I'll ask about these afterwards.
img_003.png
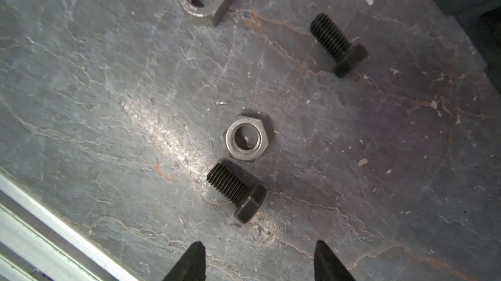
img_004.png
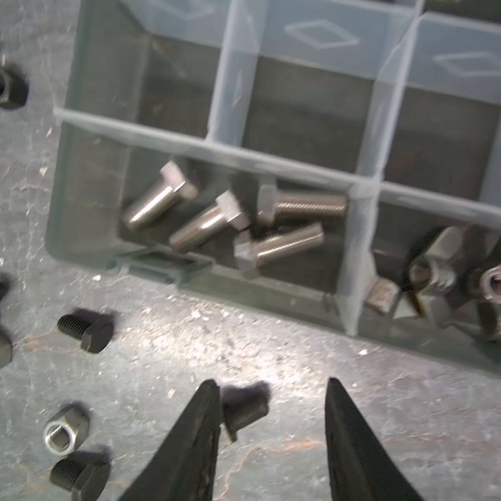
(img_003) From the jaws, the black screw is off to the right as seen in the photo.
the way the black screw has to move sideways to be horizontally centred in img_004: right.
